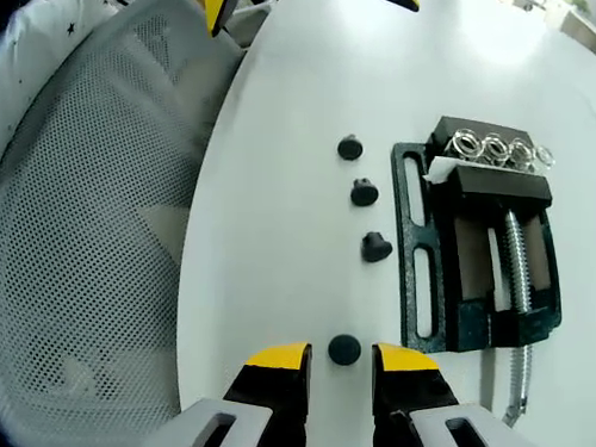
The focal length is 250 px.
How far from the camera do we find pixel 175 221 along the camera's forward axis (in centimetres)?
21.9

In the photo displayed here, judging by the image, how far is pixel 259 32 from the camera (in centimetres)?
29.3

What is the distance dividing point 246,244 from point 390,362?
12.4cm

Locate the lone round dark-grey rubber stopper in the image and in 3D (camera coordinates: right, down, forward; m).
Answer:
[346,347], at (0.025, 0.070, 0.129)

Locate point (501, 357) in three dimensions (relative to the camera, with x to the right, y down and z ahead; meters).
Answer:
(0.135, 0.094, 0.114)

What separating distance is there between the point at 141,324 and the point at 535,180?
307 mm

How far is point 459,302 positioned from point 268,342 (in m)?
0.118

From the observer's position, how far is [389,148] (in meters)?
0.185

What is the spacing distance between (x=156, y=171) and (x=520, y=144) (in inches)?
11.53

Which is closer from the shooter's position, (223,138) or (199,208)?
(199,208)

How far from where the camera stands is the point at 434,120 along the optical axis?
18.9cm

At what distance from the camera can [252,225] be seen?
0.180 metres

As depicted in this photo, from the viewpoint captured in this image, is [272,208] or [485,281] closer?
[485,281]

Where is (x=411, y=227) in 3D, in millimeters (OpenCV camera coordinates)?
(73, 2, 153)

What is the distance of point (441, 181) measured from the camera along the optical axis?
0.134 meters

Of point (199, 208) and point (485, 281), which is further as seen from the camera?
point (199, 208)

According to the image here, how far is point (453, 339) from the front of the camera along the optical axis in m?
0.113

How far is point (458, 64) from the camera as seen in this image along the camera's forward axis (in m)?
0.217
